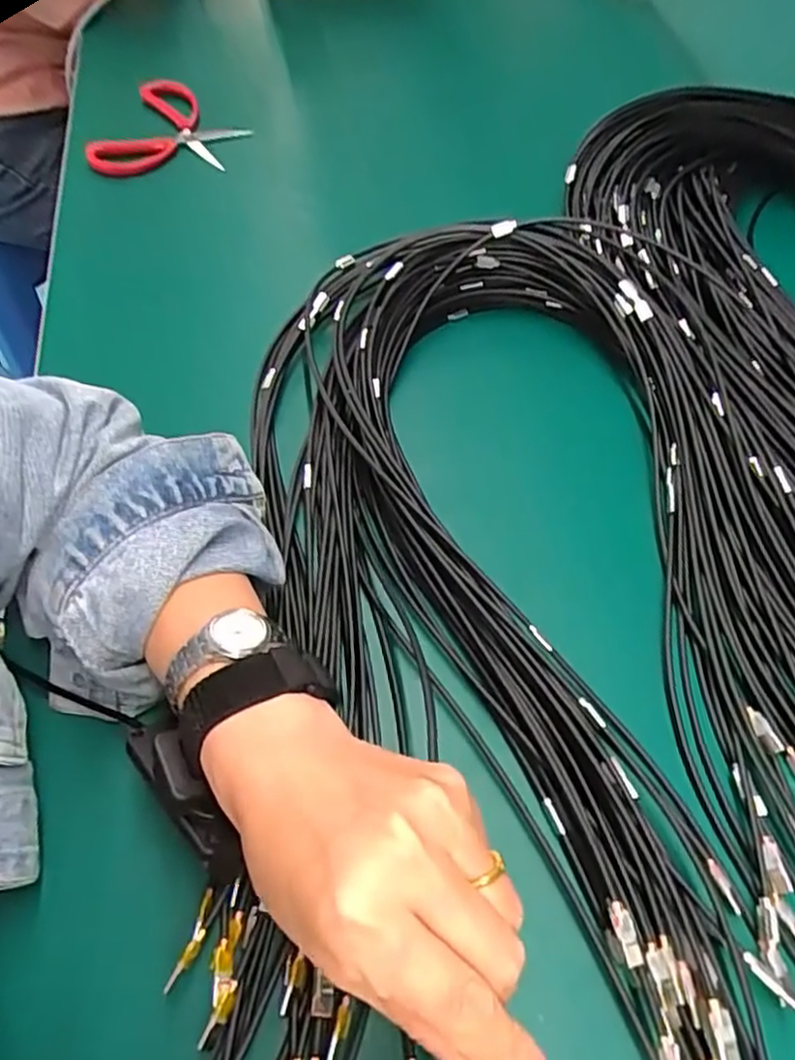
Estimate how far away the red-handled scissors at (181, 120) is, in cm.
62.0
